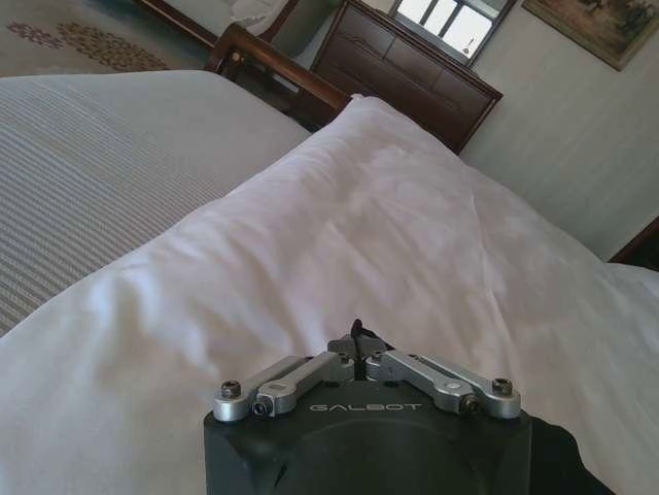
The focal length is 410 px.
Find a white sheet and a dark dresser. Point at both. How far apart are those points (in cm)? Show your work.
White sheet: at (369, 224), depth: about 48.8 cm
Dark dresser: at (369, 56), depth: about 257.8 cm
Gap across the image: about 123.6 cm
Depth gap = 257.8 - 48.8 = 209.0 cm
Total distance = sqrt(gap across the image^2 + depth gap^2) = sqrt(123.6^2 + 209.0^2) = 242.8 cm
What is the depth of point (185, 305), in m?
0.24
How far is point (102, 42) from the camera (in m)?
2.18
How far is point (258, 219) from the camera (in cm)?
36.4
